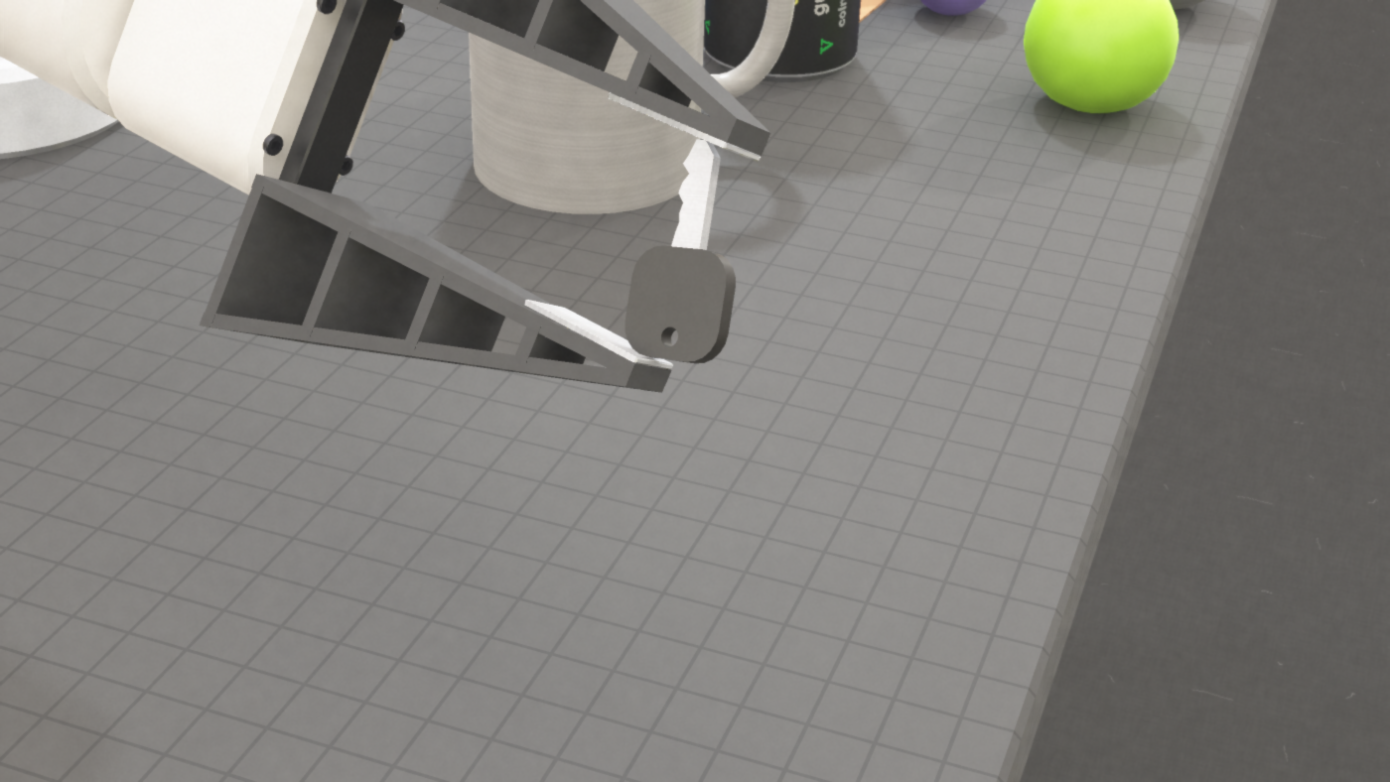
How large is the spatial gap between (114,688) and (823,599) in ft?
0.58

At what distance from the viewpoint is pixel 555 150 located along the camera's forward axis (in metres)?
0.65

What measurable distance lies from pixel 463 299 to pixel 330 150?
5.8cm

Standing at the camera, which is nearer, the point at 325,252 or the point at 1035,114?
the point at 325,252

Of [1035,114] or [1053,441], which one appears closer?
[1053,441]

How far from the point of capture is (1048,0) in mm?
736

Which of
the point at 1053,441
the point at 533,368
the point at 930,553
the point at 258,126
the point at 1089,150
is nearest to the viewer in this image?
the point at 533,368

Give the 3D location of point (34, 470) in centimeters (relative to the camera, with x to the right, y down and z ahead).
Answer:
(-18.5, 2.2, 52.0)

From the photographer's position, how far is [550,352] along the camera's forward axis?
0.38 meters

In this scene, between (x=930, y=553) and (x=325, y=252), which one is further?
(x=930, y=553)

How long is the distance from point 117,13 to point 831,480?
228mm

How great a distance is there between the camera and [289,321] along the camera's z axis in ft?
1.42

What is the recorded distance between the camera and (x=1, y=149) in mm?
685

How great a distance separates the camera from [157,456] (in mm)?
528

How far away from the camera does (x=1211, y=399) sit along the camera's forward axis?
7.454 feet

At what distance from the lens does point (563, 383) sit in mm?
568

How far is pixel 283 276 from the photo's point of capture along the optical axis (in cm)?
42.6

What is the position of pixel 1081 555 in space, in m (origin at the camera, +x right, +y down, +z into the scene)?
(0.105, 0.045, 0.504)

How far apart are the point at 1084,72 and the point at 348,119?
385mm

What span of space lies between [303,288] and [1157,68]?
0.42m

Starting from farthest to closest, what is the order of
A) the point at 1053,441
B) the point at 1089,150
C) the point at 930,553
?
1. the point at 1089,150
2. the point at 1053,441
3. the point at 930,553

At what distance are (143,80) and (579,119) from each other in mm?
228

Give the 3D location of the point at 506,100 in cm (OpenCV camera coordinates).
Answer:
(-6.6, -10.2, 65.3)
